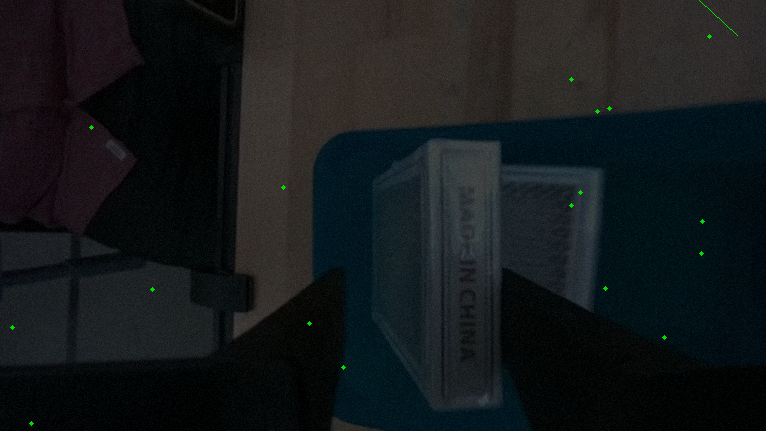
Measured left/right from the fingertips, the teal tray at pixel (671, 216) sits 11.9 centimetres to the right.
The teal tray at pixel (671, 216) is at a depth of 17.4 centimetres.
